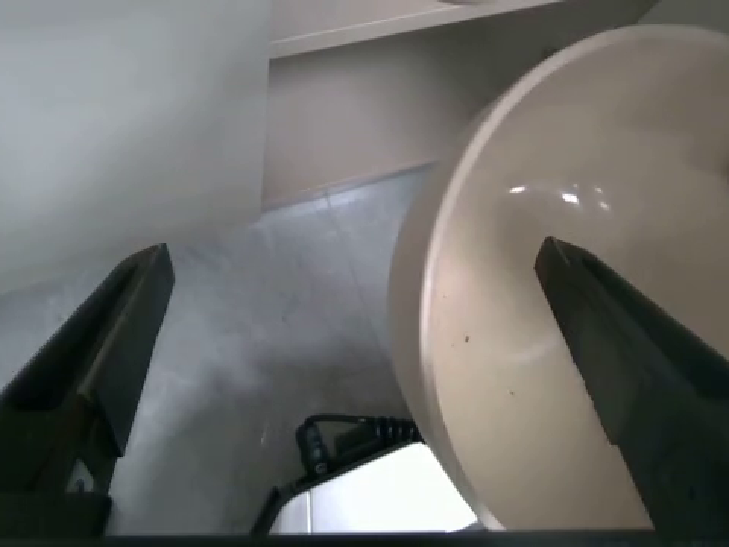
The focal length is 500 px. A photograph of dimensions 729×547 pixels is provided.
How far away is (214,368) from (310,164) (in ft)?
0.982

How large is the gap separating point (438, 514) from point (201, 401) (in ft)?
1.072

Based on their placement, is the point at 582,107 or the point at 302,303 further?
the point at 302,303

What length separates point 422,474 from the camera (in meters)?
0.501

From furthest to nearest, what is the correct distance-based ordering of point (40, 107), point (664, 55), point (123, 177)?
1. point (123, 177)
2. point (40, 107)
3. point (664, 55)

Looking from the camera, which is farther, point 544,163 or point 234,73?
point 234,73

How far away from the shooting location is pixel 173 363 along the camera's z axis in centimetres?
64.0

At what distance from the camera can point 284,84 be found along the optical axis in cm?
65.7

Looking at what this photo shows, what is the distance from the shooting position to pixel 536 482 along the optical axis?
0.167 meters

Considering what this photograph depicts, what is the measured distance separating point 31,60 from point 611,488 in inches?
12.27

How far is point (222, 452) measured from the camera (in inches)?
24.83

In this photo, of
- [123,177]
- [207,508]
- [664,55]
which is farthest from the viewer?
[207,508]

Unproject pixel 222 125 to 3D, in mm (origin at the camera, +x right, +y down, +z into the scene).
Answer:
(-107, -112, 368)

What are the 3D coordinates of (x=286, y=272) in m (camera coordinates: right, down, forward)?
(-0.115, -0.001, 0.719)

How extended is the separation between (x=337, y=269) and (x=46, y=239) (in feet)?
1.304

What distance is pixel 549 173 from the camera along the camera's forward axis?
18.7cm

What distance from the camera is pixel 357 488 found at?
0.489m

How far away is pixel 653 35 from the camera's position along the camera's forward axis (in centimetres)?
13.8

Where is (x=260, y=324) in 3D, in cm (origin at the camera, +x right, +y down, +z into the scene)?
(-14.6, 7.1, 68.8)

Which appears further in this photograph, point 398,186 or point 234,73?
point 398,186

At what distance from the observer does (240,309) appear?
685 mm

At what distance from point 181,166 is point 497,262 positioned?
1.015 ft

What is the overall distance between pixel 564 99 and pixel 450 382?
0.326ft
